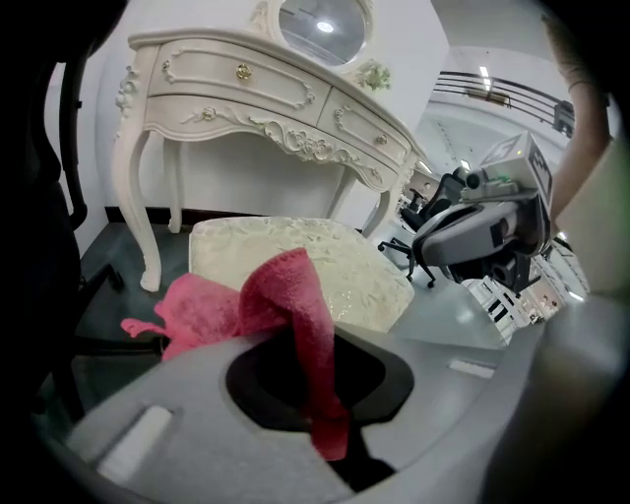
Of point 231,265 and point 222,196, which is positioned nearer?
point 231,265

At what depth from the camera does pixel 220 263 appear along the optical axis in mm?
142

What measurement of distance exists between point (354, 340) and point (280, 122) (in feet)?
1.38

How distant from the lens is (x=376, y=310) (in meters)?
0.18

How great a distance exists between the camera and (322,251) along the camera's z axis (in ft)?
0.73

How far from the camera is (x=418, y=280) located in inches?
48.46

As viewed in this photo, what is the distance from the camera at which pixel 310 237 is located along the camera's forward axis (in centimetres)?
24.2

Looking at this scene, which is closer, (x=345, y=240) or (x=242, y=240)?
(x=242, y=240)

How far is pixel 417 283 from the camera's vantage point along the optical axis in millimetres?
1169

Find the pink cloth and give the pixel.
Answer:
(284, 296)

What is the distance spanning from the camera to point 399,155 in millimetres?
441

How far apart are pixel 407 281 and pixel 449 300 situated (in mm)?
1540

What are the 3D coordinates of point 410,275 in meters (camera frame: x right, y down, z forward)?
(0.798, 0.219, 1.097)

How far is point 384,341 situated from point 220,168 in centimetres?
89.2

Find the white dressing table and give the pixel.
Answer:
(256, 98)

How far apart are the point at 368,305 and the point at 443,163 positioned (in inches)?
271.66

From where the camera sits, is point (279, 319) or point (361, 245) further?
point (361, 245)

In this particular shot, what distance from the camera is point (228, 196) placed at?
0.74 metres

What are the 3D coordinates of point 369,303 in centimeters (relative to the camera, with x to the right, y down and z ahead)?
(7.2, 7.2, 18.2)
